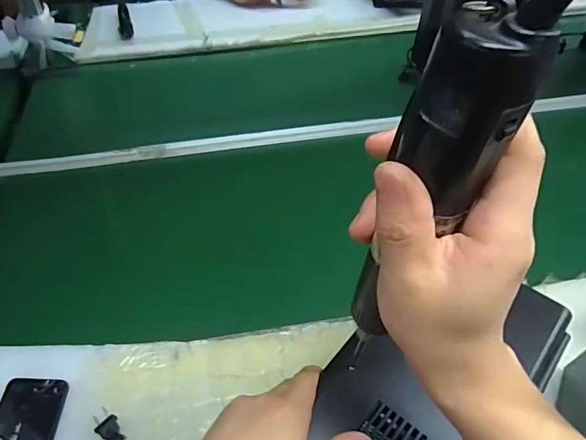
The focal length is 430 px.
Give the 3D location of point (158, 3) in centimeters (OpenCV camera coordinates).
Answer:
(-43.8, -70.2, 134.1)

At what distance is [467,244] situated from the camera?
0.199 meters

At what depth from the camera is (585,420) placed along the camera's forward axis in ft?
1.700

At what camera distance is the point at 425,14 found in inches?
42.58

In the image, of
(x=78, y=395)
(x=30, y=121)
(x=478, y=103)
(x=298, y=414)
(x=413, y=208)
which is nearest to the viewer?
(x=478, y=103)

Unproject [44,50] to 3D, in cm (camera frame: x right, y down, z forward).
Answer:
(-63.1, -43.1, 101.6)

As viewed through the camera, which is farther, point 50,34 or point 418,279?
point 50,34

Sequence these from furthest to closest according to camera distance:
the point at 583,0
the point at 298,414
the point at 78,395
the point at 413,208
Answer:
the point at 583,0 > the point at 78,395 > the point at 298,414 > the point at 413,208

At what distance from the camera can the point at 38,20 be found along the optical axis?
3.231ft

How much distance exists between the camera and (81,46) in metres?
1.110

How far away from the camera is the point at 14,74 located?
1.062 meters

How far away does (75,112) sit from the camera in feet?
3.303

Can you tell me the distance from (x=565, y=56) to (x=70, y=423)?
1503 millimetres

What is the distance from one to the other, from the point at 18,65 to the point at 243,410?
46.12 inches

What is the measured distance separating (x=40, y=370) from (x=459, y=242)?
0.528 meters

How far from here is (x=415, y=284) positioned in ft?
0.665

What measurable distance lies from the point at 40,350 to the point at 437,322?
51.9 centimetres

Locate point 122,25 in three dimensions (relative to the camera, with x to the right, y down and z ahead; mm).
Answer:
(-482, -549, 1155)

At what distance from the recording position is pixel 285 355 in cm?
57.0

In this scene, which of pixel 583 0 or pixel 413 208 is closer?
pixel 413 208

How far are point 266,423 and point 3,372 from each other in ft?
1.338

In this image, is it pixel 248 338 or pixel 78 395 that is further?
pixel 248 338

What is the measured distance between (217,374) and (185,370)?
1.61 inches
